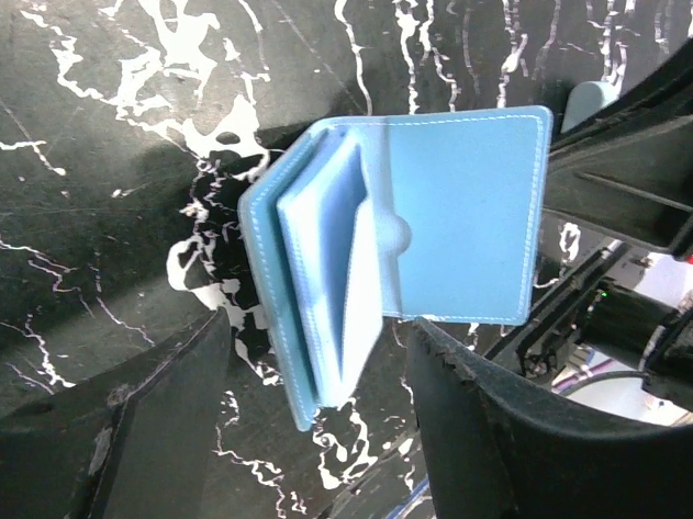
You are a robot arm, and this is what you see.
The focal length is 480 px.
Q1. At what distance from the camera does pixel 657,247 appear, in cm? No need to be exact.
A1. 22 centimeters

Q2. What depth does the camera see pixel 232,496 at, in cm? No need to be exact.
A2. 24 centimeters

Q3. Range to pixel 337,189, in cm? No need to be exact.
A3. 16 centimeters

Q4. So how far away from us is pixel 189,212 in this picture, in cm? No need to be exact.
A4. 17 centimeters

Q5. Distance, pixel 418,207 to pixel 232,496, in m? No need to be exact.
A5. 0.17 meters

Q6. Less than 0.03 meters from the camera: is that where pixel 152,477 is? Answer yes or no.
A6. no

